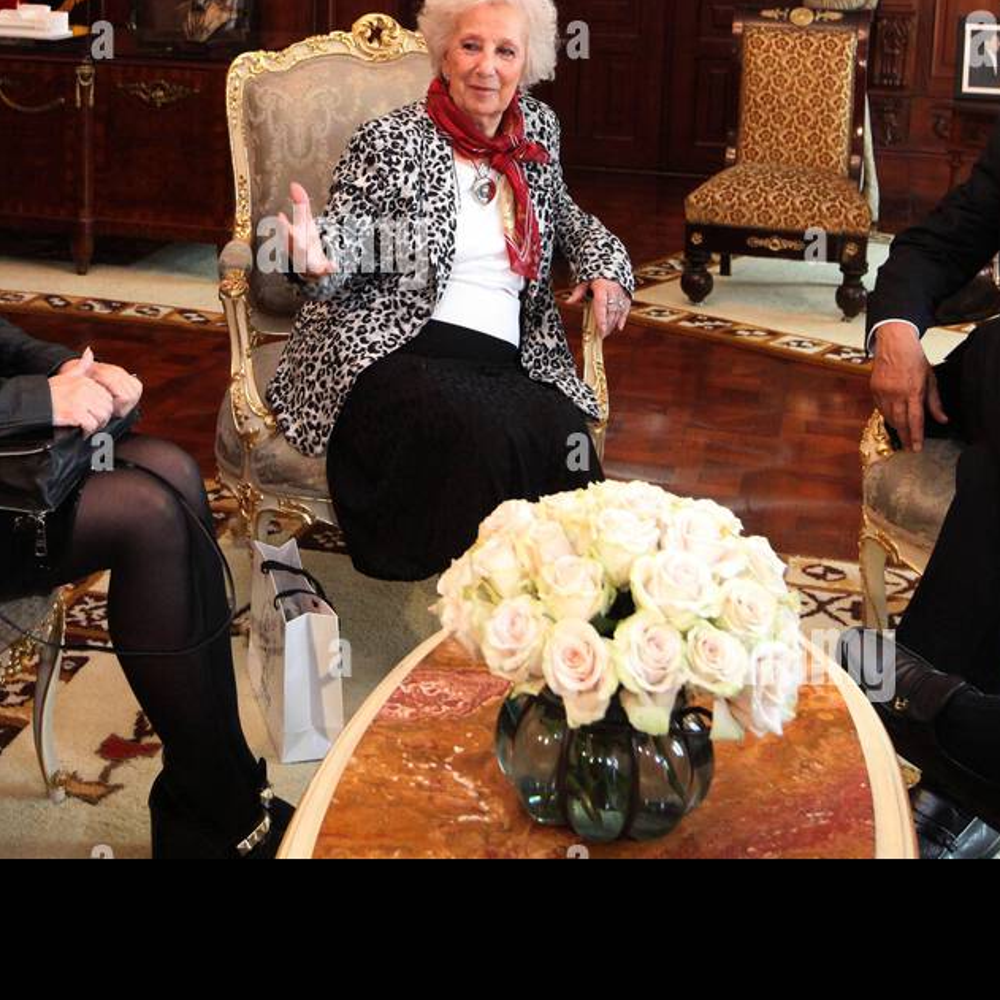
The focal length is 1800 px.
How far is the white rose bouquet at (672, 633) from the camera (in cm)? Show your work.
Edges: (435, 608), (806, 640)
Physical size ≈ 38.2 cm
Size in pixels = √((806 − 435)² + (640 − 608)²) = 372 px
Distance = focal length × physical size / size in pixels = 1800 × 38.2 / 372 = 184.8 cm
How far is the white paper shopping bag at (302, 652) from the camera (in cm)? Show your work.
Edges: (293, 541), (293, 765)
Physical size ≈ 35.1 cm
Size in pixels = 765 − 541 = 224 px
Distance = focal length × physical size / size in pixels = 1800 × 35.1 / 224 = 282.1 cm
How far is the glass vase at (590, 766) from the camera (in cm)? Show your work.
Edges: (496, 757), (714, 774)
Physical size ≈ 22.3 cm
Size in pixels = √((714 − 496)² + (774 − 757)²) = 219 px
Distance = focal length × physical size / size in pixels = 1800 × 22.3 / 219 = 183.3 cm
